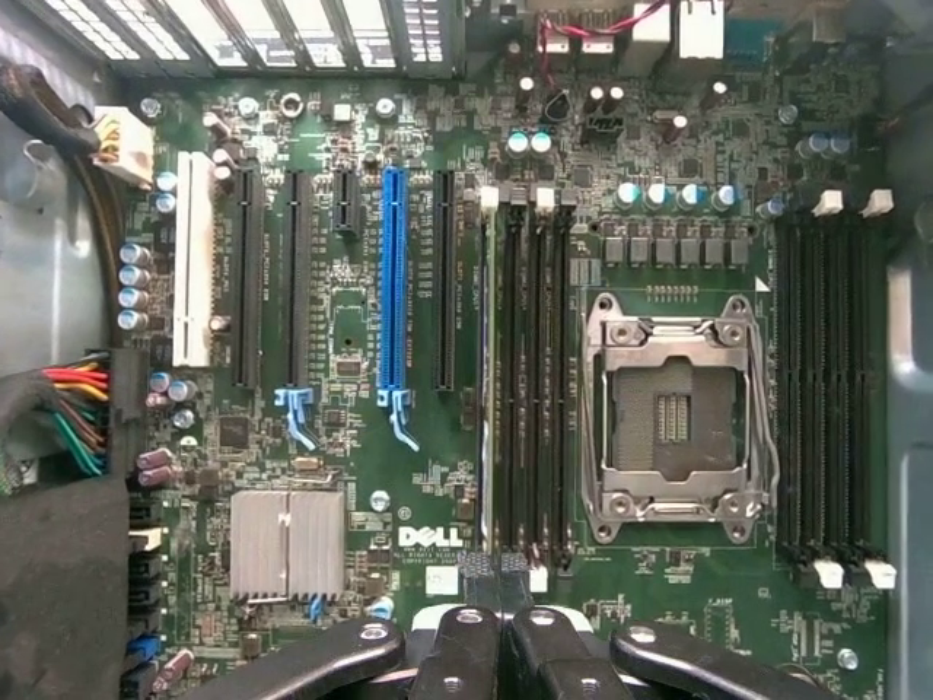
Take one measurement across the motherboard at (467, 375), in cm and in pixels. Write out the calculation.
Actual size ≈ 30.5 cm
Opposite edges: (152, 375), (881, 375)
Size in pixels = 881 − 152 = 729 px
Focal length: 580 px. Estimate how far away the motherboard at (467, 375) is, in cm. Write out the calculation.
Depth = focal length × actual size / size in pixels = 580 × 30.5 / 729 = 24.3 cm
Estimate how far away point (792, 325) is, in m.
0.24
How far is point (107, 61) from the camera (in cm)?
23.2
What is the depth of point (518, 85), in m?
0.24
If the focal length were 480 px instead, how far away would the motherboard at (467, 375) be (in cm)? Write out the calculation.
Depth = focal length × actual size / size in pixels = 480 × 30.5 / 729 = 20.1 cm
